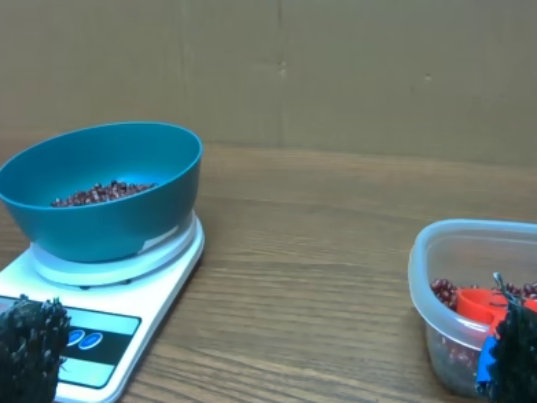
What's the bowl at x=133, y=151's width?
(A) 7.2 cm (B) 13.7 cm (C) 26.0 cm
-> (B) 13.7 cm
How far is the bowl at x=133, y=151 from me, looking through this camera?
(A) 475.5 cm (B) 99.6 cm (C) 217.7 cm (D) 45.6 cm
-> (D) 45.6 cm
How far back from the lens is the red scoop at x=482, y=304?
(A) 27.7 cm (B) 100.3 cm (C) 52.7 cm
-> (A) 27.7 cm
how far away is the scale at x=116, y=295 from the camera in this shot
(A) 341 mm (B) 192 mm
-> (A) 341 mm
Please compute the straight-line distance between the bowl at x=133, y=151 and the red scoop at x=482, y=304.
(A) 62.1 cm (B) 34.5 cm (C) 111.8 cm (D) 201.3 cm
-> (B) 34.5 cm
